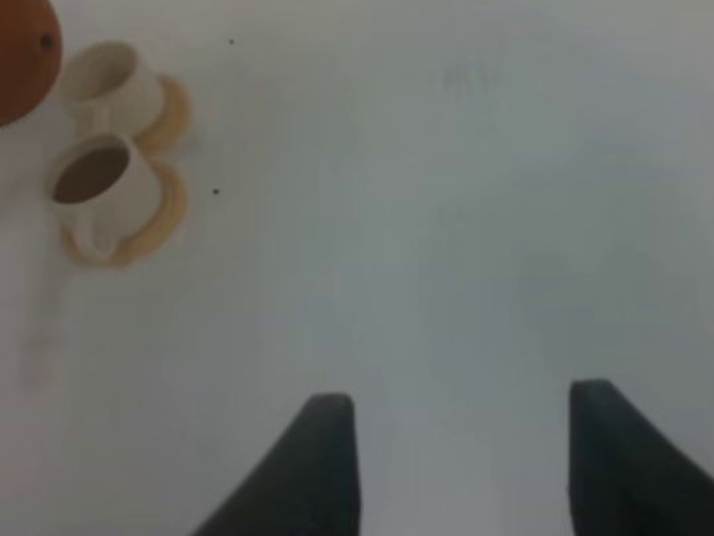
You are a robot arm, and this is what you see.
Input: need width of the teacups at pixel (100,183)
Use cm.
Output: In reality, the teacups at pixel (100,183) is 5.7cm wide.
Input: The teacups at pixel (100,183) — depth (cm)?
Output: The camera is separated from the teacups at pixel (100,183) by 47.6cm.
